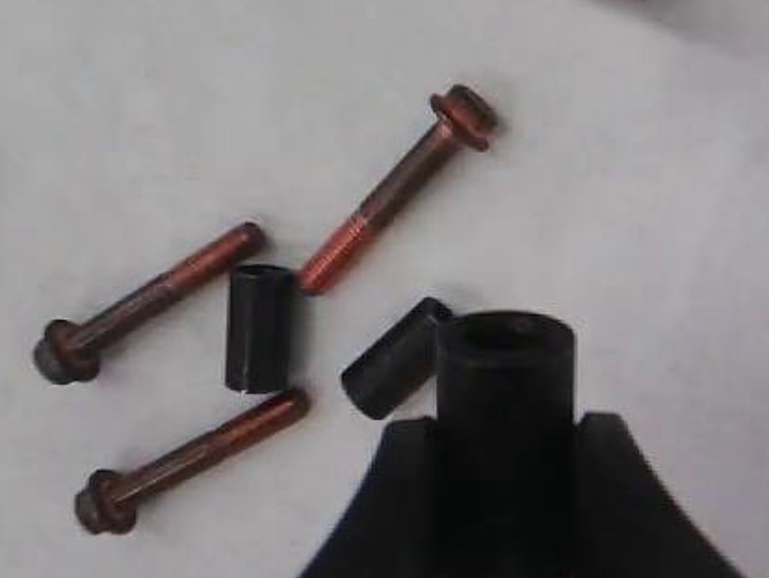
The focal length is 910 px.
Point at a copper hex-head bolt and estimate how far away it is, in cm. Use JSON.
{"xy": [469, 121], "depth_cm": 23.6}
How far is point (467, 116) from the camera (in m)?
0.236
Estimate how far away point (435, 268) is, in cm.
25.9
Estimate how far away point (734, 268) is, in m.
0.247
